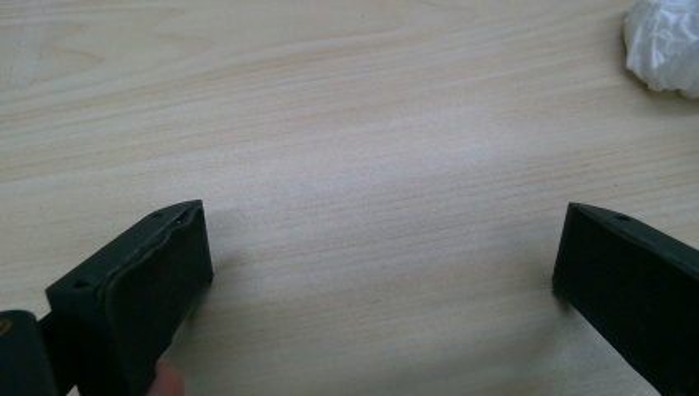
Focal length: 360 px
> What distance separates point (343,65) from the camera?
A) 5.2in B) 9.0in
A
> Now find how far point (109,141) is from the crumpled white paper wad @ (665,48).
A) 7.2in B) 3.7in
A
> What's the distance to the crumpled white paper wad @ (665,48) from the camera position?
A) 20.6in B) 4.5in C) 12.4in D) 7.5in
B
